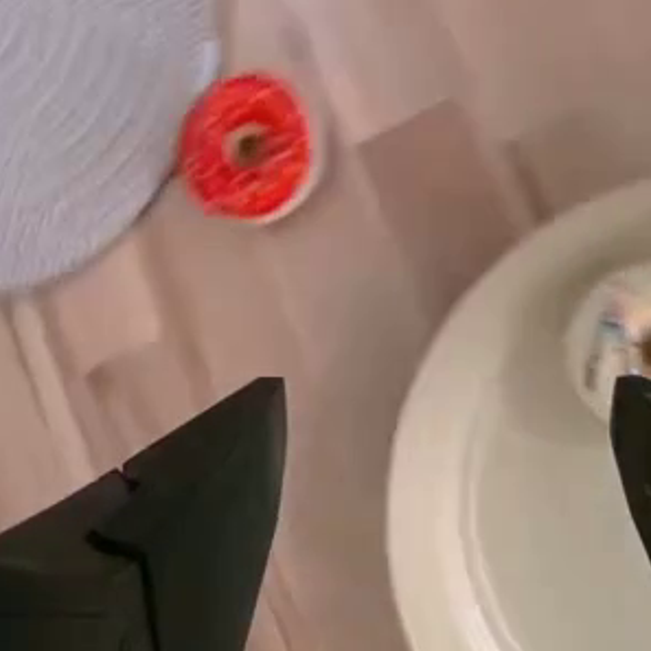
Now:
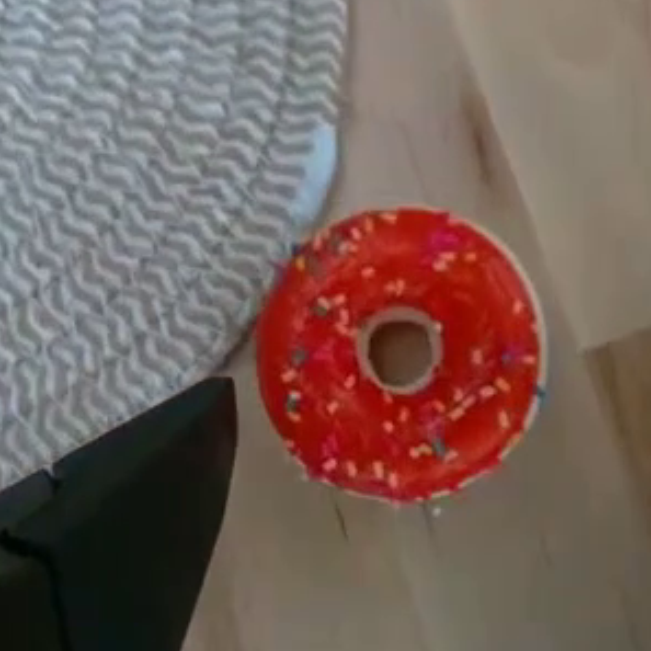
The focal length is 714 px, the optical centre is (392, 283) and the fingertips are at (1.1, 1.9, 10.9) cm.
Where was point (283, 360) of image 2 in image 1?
[186, 157]
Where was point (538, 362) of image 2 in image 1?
[309, 140]
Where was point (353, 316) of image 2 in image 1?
[222, 131]
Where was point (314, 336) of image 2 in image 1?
[203, 141]
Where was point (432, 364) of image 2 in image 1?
[267, 154]
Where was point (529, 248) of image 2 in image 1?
[324, 92]
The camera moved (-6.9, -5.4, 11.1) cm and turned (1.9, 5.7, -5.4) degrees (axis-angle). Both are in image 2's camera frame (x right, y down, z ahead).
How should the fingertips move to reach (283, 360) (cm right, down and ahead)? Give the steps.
In image 1: (186, 157)
Lens distortion: small
Corrected for the turn = (186, 157) rotated by (-1.9, -5.7, 5.4) degrees = (120, 155)
Parallax in y = 155 - 360 = -205 px
Pixels from centre = 155 - 283 = -128 px
Depth = (focal length × move down - pixels from centre × move ahead) / parallax = (714 × (-5.4) - (-128) × 11.1) / (-205) = (-3855.6 - (-1420.8)) / (-205) = -2434.8 / (-205) = 11.9 cm
Right of the camera = (x - centre x) × depth / focal length = (283 - 392) × 11.9 / 714 = -1.8 cm
Down from the camera = (y - centre y) × depth / focal length = (360 - 283) × 11.9 / 714 = 1.3 cm
From the fingertips = (right, down, depth) - fingertips = (-1.8, 1.3, 11.9) - (1.1, 1.9, 10.9) = (-2.9, -0.6, 1.0) cm
Would closing now pinch that exact spot? maybe
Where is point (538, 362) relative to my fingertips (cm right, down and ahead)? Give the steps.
In image 1: (309, 140)
Lens distortion: small
Corrected for the turn = (309, 140) rotated by (-1.9, -5.7, 5.4) degrees = (250, 152)
Parallax in x = 250 - 538 = -288 px
Pixels from centre = 250 - 392 = -142 px
Depth = (focal length × move right - pixels from centre × move ahead) / parallax = (714 × (-6.9) - (-142) × 11.1) / (-288) = (-4926.6 - (-1576.2)) / (-288) = -3350.4 / (-288) = 11.6 cm
Right of the camera = (x - centre x) × depth / focal length = (538 - 392) × 11.6 / 714 = 2.4 cm
Down from the camera = (y - centre y) × depth / focal length = (362 - 283) × 11.6 / 714 = 1.3 cm
From the fingertips = (right, down, depth) - fingertips = (2.4, 1.3, 11.6) - (1.1, 1.9, 10.9) = (1.3, -0.6, 0.7) cm
Would closing now pinch that exact spot? maybe
